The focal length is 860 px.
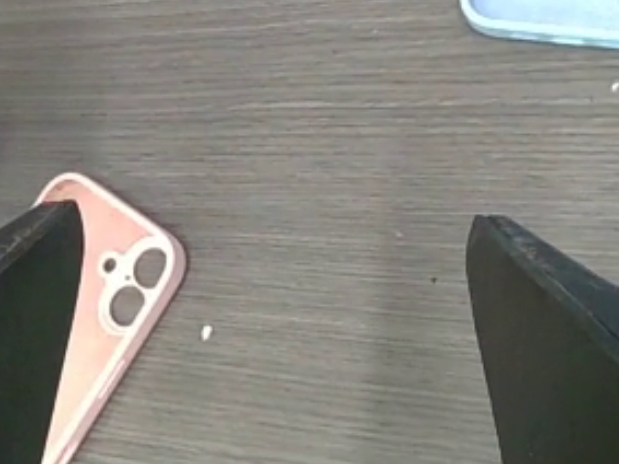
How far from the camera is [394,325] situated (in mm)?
304

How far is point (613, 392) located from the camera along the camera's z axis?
0.290ft

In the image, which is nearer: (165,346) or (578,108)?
(578,108)

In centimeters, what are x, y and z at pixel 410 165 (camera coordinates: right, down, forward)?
(3.7, -2.5, 31.4)

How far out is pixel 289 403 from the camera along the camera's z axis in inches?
12.24

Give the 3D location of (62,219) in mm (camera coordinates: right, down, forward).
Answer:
(-42, -2, 144)

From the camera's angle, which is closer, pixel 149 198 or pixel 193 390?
pixel 193 390

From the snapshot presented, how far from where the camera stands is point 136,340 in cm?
33.6

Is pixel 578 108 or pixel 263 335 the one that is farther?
pixel 263 335

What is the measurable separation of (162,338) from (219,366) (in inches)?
1.06

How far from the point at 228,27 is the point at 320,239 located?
10.2 cm

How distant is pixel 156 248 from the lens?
1.124ft

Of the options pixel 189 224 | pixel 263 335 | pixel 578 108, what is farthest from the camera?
pixel 189 224

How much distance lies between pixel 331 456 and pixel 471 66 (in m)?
0.147

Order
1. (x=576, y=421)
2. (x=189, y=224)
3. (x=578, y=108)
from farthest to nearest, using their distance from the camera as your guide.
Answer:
1. (x=189, y=224)
2. (x=578, y=108)
3. (x=576, y=421)

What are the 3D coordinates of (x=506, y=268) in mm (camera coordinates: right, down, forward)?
(29, 5, 127)

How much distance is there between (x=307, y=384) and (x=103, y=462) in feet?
0.282

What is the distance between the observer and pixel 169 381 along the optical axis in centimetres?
32.9

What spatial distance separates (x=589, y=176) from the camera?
0.956ft

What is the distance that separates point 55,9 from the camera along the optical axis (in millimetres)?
389

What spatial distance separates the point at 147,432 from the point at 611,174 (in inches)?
7.51

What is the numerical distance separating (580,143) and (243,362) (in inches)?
5.62

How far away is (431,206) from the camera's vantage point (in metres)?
0.308
